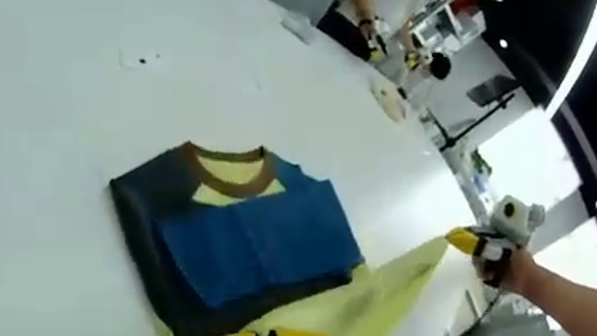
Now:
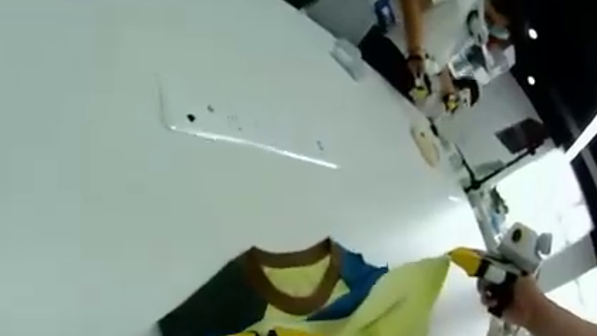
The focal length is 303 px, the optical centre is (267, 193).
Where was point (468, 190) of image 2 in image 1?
[443, 149]
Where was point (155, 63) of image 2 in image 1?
[116, 29]
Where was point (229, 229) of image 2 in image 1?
[172, 132]
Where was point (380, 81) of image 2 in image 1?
[332, 44]
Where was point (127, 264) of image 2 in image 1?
[91, 146]
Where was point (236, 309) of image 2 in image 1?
[174, 182]
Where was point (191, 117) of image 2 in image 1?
[142, 61]
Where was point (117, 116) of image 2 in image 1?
[88, 61]
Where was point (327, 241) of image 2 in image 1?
[261, 148]
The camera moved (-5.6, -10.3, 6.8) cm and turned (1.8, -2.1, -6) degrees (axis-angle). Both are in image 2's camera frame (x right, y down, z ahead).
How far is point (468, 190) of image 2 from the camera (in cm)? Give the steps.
In image 1: (443, 149)
Lens distortion: too large to triangulate
Estimated depth ≈ 187.6 cm
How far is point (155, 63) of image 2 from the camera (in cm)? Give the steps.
In image 1: (116, 29)
Lens distortion: too large to triangulate
Estimated depth ≈ 29.7 cm
